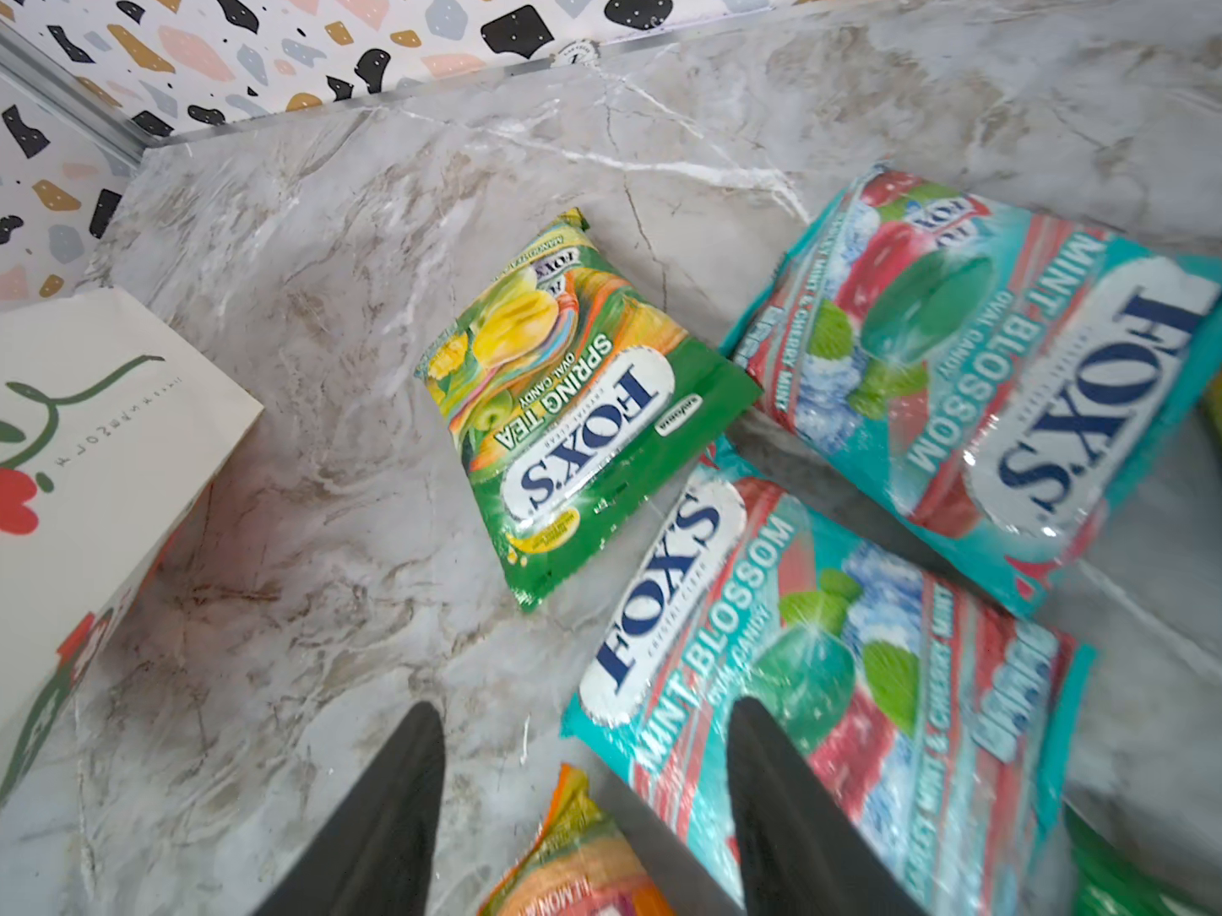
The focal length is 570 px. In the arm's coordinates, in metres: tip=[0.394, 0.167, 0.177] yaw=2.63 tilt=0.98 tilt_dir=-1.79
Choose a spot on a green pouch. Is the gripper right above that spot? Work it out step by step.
Green pouch: at (578, 390)
Where the gripper would land: (734, 714)
Gap right in the image ≈ -0.054 m
Gap up in the image ≈ 0.131 m
Image right, in the arm's axes = (cos(yaw), sin(yaw)) = (cos(2.63), sin(2.63)) = (-0.872, 0.490)
Image up, in the arm's axes = (-sin(yaw), cos(yaw)) = (-0.490, -0.872)
Move = gap right × image right + gap up × image up = -0.054 × (-0.872, 0.490) + 0.131 × (-0.490, -0.872) = (-0.017, -0.141) m
New position = tip + move = (0.394, 0.167) + (-0.017, -0.141) = (0.377, 0.026) m
Distance to move = √((-0.017)² + (-0.141)²) = 0.142 m
Lined up (within 0.02 m)? 0.142 ≥ 0.02, so no
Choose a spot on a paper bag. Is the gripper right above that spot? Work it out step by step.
Paper bag: at (3, 453)
Where the gripper would land: (734, 714)
Gap right in the image ≈ -0.241 m
Gap up in the image ≈ 0.085 m
Image right, in the arm's axes = (cos(yaw), sin(yaw)) = (cos(2.63), sin(2.63)) = (-0.872, 0.490)
Image up, in the arm's axes = (-sin(yaw), cos(yaw)) = (-0.490, -0.872)
Move = gap right × image right + gap up × image up = -0.241 × (-0.872, 0.490) + 0.085 × (-0.490, -0.872) = (0.169, -0.192) m
New position = tip + move = (0.394, 0.167) + (0.169, -0.192) = (0.563, -0.025) m
Distance to move = √(0.169² + (-0.192)²) = 0.256 m
Lined up (within 0.02 m)? 0.256 ≥ 0.02, so no
